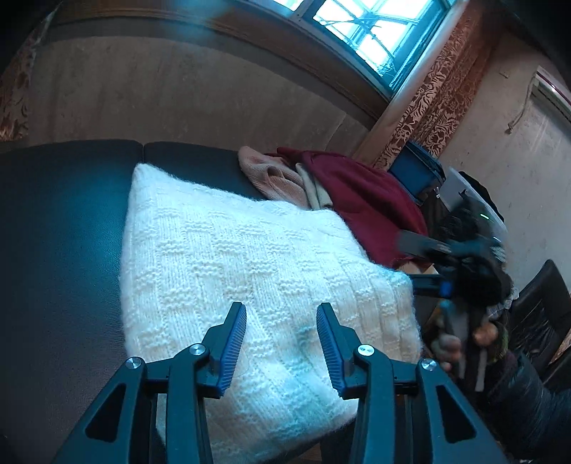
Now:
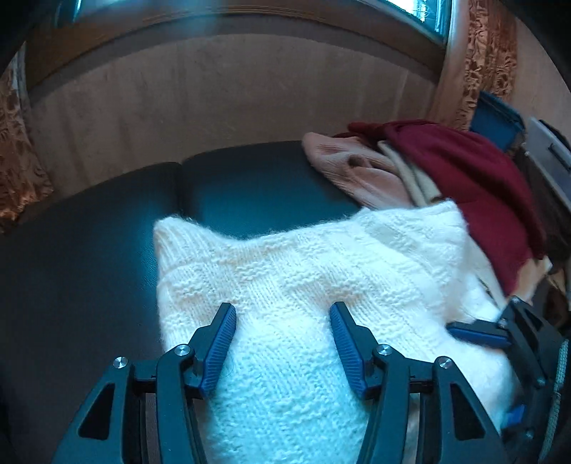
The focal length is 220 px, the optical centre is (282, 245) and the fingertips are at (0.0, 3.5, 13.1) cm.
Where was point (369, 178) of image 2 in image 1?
[280, 185]
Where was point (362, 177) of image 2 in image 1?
[275, 183]
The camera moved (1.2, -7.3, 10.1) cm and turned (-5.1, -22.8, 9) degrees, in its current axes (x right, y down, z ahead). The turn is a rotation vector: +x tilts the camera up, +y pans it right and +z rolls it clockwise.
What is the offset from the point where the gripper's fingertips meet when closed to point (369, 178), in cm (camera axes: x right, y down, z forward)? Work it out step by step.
In image 1: (280, 185)
Lens distortion: too large to triangulate
Depth by eye ~ 31.3 cm
Right of the camera ~ 13.6 cm
Down from the camera ~ -10.4 cm
From the fingertips = (right, down, depth) - fingertips = (13.6, -10.4, 31.3) - (0.0, 3.5, 13.1) = (13.6, -13.9, 18.2) cm
If I closed now, would that point be between the fingertips? no
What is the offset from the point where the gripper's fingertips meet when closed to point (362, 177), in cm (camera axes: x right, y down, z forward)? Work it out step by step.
In image 1: (275, 183)
Lens distortion: too large to triangulate
Depth by eye ~ 31.3 cm
Right of the camera ~ 12.4 cm
Down from the camera ~ -10.5 cm
From the fingertips = (right, down, depth) - fingertips = (12.4, -10.5, 31.3) - (0.0, 3.5, 13.1) = (12.4, -14.0, 18.2) cm
If I closed now, would that point be between the fingertips? no
